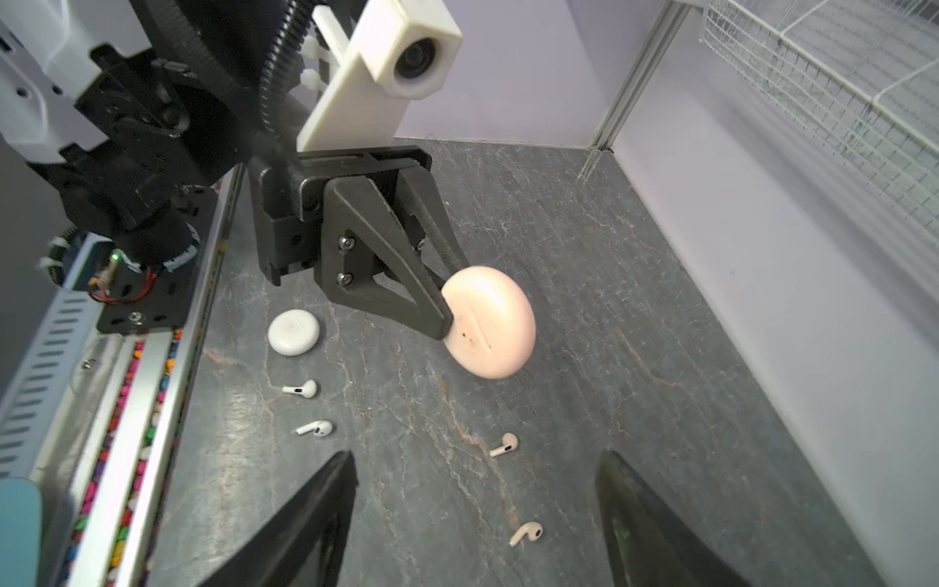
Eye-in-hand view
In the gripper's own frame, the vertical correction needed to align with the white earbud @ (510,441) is 8.3 inches down.
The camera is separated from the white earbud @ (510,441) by 13.9 inches.
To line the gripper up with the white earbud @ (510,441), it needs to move 1.5 inches to the right.
